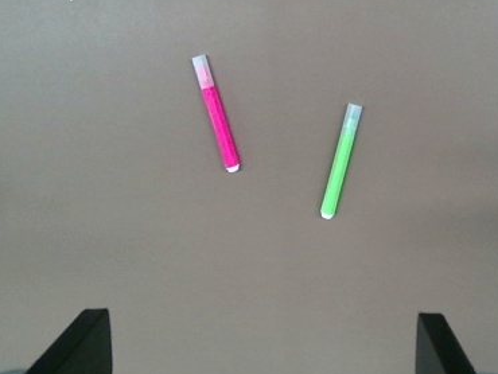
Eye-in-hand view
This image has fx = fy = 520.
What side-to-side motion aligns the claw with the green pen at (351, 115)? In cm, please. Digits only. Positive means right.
6.7

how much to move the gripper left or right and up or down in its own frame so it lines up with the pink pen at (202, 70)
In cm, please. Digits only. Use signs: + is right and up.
[-9.5, 8.4]

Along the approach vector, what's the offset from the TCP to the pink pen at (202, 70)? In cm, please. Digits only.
41.4

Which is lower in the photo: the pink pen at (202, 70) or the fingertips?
the fingertips

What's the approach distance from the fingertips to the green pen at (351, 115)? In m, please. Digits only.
0.408

